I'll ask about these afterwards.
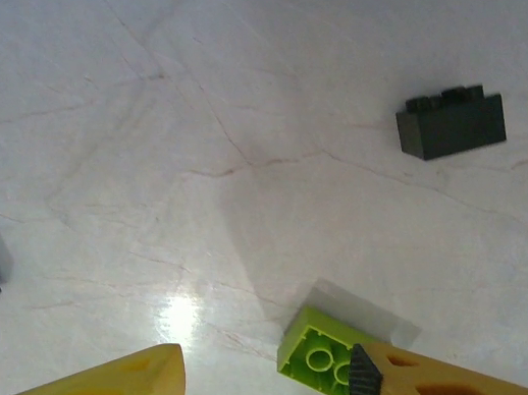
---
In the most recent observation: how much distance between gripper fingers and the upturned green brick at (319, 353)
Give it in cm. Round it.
12 centimeters
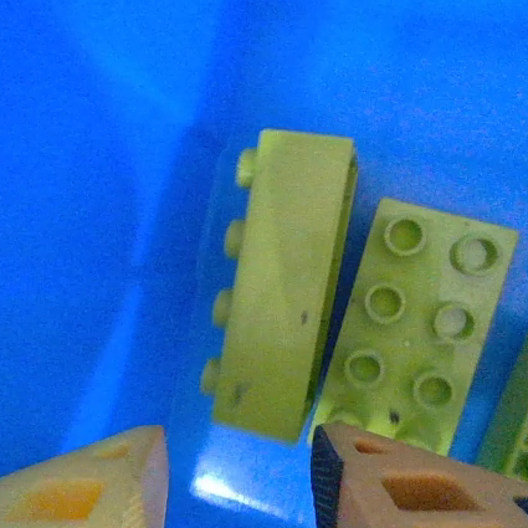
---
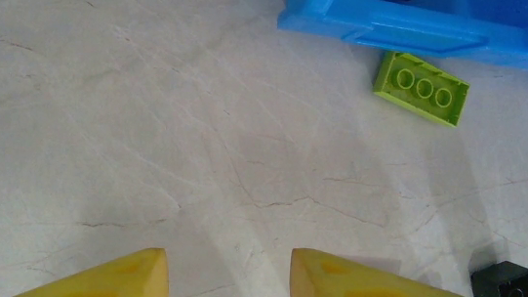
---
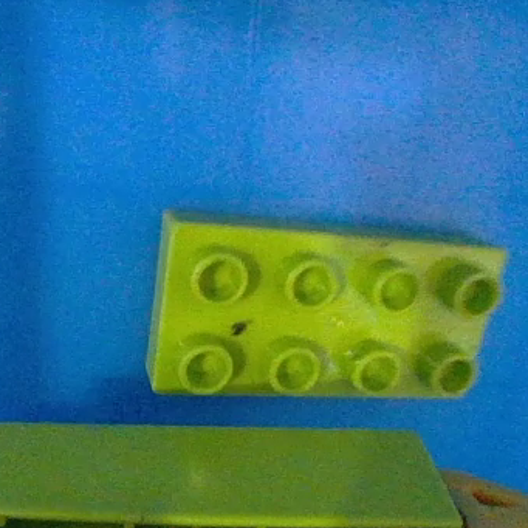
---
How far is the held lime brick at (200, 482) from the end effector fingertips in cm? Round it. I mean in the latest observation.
2 centimeters
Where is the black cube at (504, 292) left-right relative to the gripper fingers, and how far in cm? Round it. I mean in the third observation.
19 centimeters right
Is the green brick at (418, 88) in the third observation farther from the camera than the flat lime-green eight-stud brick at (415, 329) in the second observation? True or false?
true
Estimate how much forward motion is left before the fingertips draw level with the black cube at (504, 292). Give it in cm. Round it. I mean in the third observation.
11 centimeters
